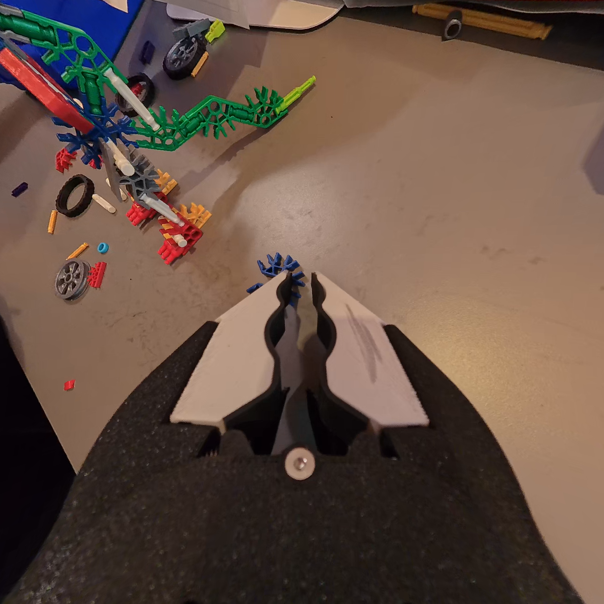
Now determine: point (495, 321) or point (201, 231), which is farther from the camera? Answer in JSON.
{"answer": "point (201, 231)"}
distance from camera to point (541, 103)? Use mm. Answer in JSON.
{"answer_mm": 136}
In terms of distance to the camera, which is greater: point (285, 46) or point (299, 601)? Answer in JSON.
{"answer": "point (285, 46)"}
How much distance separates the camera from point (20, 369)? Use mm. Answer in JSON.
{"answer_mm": 230}
